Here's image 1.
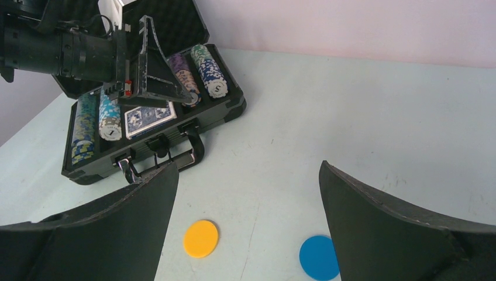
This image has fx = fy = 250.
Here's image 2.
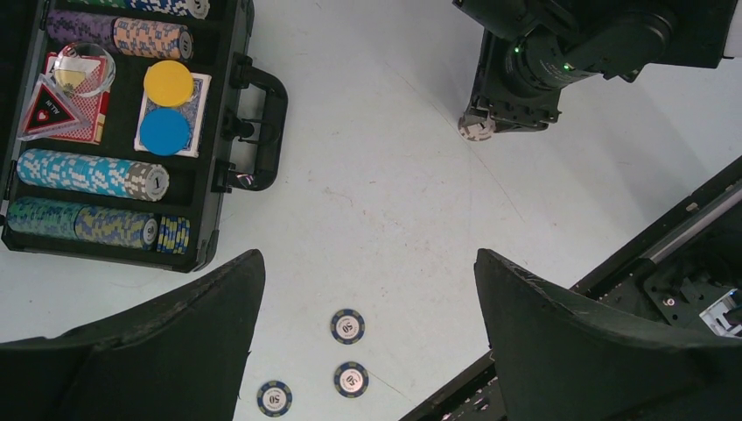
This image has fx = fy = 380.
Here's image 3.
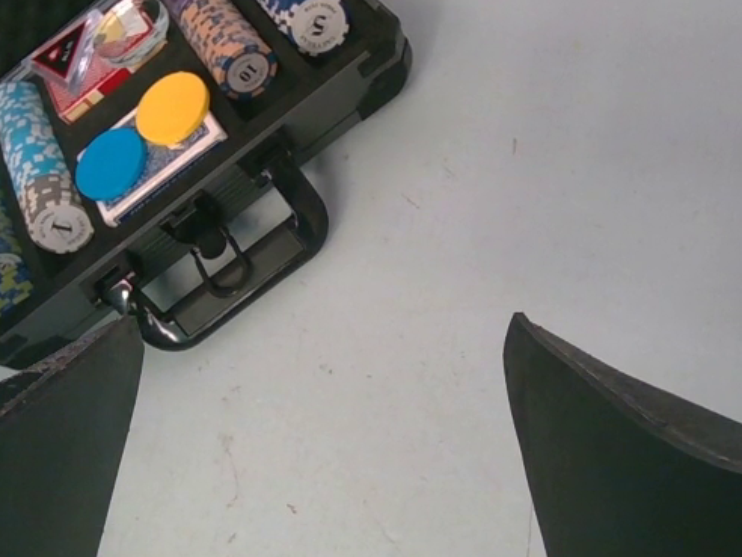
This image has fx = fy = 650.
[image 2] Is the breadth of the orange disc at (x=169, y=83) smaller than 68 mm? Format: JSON {"estimate": true}
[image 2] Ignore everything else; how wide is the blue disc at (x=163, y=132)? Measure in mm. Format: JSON {"estimate_mm": 53}
